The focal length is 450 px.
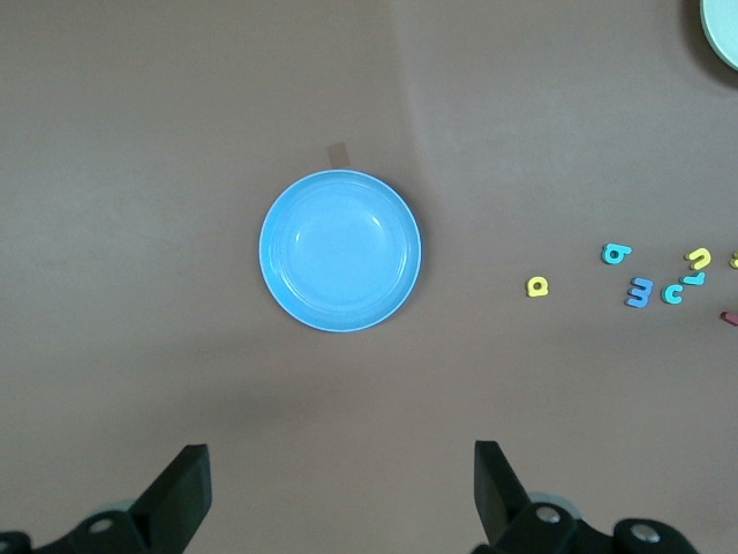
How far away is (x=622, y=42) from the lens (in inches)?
21.10

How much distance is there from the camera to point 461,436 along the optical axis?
59.4 cm

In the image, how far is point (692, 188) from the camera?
1.821 feet

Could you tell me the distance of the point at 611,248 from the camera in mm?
560

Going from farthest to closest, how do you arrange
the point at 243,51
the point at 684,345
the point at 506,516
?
the point at 684,345 > the point at 243,51 > the point at 506,516

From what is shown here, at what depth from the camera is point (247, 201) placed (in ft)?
1.843

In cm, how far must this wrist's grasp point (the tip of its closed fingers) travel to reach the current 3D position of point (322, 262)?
41.2

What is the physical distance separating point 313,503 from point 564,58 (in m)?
0.658

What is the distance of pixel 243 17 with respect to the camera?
0.536 meters

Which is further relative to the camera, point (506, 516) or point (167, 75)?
point (167, 75)

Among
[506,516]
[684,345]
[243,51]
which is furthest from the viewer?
[684,345]

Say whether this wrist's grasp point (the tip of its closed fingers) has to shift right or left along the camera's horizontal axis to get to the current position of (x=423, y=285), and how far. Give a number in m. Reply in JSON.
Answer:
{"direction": "right", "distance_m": 0.076}

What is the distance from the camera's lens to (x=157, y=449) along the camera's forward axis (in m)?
0.600

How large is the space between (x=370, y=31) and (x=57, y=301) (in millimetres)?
527

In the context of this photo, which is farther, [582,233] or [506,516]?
[582,233]

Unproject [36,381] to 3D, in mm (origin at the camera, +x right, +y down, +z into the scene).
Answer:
(-448, 132, 590)

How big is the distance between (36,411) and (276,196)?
17.13 inches

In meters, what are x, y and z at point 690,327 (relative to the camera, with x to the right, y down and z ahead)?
(0.412, 0.059, 0.575)

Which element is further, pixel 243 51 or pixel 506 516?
pixel 243 51

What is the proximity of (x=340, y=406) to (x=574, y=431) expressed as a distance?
0.313 meters

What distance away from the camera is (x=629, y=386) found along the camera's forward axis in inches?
23.00

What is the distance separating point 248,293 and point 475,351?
303 millimetres

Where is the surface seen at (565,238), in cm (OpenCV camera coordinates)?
(24.4, -5.5, 56.4)

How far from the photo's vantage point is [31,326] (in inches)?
22.90

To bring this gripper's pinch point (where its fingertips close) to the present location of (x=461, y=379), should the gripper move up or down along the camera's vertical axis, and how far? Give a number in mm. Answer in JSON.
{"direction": "down", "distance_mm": 65}

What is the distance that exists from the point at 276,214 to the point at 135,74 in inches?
9.67

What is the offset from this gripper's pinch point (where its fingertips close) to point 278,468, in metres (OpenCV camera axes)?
(-0.117, 0.189, 0.437)
